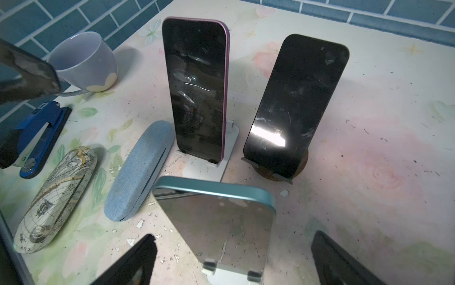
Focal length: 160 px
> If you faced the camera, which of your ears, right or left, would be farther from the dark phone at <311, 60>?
right
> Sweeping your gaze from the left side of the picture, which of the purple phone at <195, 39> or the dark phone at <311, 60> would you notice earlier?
the purple phone
